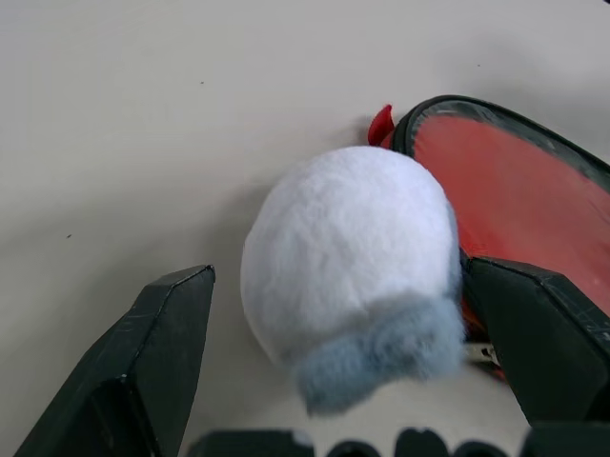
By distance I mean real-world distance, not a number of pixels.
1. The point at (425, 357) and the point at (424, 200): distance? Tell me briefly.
Around 1.6 inches.
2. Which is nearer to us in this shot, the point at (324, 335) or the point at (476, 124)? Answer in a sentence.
That's the point at (324, 335).
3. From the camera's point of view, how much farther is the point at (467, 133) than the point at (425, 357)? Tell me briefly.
Around 5.2 inches deeper.
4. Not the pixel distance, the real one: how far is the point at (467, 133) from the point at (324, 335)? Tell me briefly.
Around 6.6 inches, point to point.
